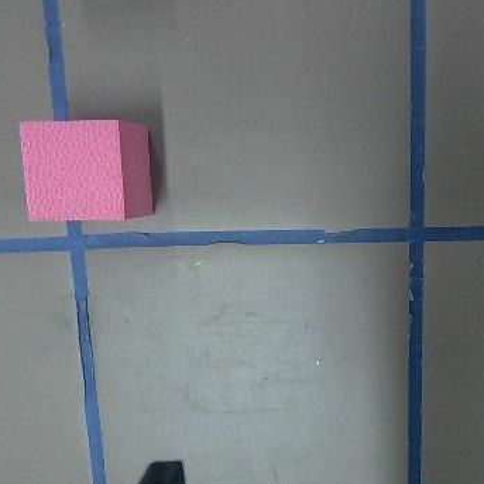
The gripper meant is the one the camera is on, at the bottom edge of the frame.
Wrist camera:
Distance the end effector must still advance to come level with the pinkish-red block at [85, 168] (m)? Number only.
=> 0.245
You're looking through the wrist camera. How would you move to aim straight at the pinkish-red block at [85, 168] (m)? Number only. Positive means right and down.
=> (-0.165, -0.072)
